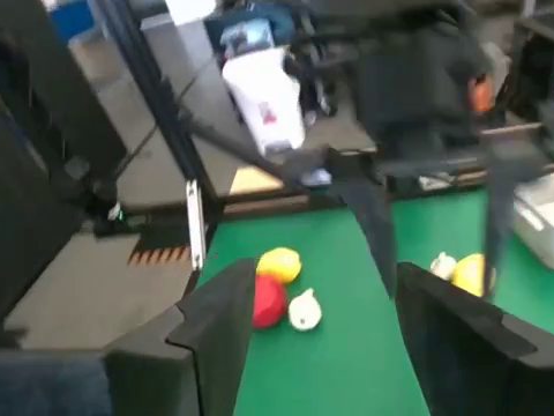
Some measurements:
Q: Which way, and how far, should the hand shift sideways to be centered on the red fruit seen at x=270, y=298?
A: 4.1 centimetres to the left.
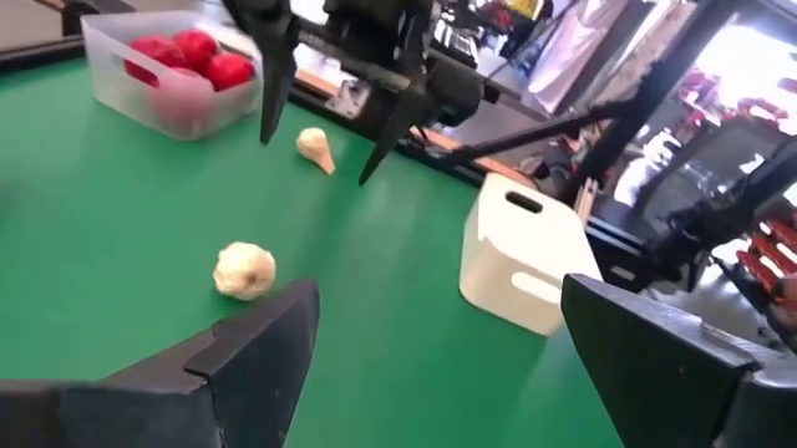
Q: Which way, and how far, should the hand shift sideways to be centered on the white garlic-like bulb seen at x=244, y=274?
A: 13.1 centimetres to the left.
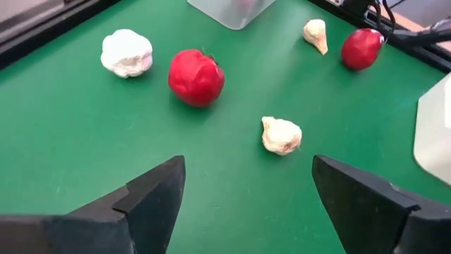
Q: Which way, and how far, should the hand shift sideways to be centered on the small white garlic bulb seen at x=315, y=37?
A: 15.2 centimetres to the right.
